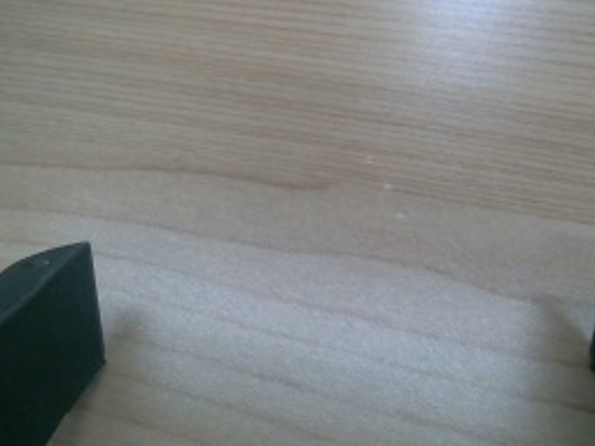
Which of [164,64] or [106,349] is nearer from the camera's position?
[106,349]

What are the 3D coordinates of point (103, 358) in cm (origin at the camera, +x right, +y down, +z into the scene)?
(-3.6, 2.5, 9.5)

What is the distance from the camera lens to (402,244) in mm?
106

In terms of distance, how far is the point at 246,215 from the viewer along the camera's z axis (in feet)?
0.361

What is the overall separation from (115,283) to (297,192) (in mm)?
43

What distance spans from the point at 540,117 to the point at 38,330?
11.4 centimetres

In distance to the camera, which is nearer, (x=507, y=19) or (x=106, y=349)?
(x=106, y=349)

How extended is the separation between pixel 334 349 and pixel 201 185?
0.046 meters

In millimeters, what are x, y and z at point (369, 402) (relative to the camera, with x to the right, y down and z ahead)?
(13, 33, 92)

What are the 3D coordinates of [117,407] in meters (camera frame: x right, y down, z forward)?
(-0.033, 0.034, 0.092)

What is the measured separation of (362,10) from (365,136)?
4.2cm

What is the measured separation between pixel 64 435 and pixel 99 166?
57 millimetres

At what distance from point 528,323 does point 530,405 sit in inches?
0.61

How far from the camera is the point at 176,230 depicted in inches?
4.28

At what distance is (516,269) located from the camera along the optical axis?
0.339 feet

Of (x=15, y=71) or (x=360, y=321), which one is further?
(x=15, y=71)

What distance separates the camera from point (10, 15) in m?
0.139

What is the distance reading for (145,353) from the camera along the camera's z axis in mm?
97

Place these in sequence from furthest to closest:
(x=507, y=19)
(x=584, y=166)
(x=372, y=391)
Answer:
1. (x=507, y=19)
2. (x=584, y=166)
3. (x=372, y=391)

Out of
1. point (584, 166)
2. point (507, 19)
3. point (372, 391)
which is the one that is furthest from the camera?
point (507, 19)

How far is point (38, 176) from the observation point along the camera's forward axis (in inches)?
4.55

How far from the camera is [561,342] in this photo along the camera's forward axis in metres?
0.096

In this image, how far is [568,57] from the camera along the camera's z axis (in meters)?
0.129
